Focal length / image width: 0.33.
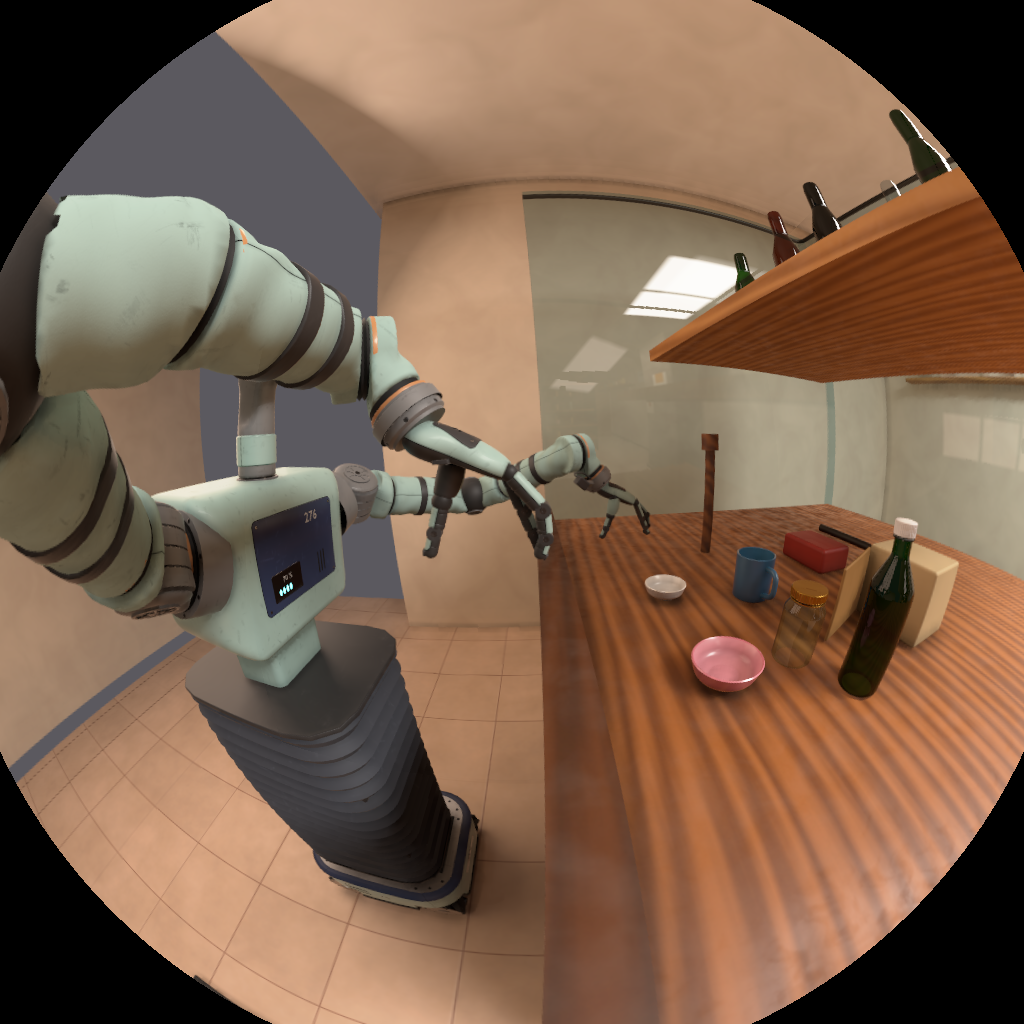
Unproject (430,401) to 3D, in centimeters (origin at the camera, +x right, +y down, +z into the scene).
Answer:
(-6.3, -8.5, 24.8)

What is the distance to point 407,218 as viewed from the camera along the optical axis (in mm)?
1677

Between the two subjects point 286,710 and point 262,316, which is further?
point 286,710

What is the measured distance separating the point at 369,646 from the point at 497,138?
2535mm

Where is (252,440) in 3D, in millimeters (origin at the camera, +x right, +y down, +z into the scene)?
(-359, -99, 369)

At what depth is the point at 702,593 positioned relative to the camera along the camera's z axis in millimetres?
572

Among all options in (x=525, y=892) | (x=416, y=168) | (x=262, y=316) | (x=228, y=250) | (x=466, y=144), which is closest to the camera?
(x=228, y=250)

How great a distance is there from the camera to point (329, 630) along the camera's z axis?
60.0cm

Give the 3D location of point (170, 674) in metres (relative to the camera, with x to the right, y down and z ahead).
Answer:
(-2.425, 1.154, 1.334)

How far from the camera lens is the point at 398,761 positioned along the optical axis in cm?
49.4

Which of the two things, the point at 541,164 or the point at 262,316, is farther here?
the point at 541,164

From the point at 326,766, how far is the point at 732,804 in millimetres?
514

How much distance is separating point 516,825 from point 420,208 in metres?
3.395

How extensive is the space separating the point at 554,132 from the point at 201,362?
2.408 metres

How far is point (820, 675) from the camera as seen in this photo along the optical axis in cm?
28.2

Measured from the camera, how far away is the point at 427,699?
1.557 metres

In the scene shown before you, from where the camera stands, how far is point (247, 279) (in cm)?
8.0

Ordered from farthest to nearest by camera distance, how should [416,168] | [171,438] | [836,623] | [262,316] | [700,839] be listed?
1. [171,438]
2. [416,168]
3. [836,623]
4. [700,839]
5. [262,316]

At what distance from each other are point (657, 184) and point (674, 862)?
3.091 meters

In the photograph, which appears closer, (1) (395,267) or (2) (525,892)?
(2) (525,892)

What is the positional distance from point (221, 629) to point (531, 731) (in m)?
1.413

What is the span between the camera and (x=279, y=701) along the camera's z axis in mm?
379

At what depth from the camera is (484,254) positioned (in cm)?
173.6
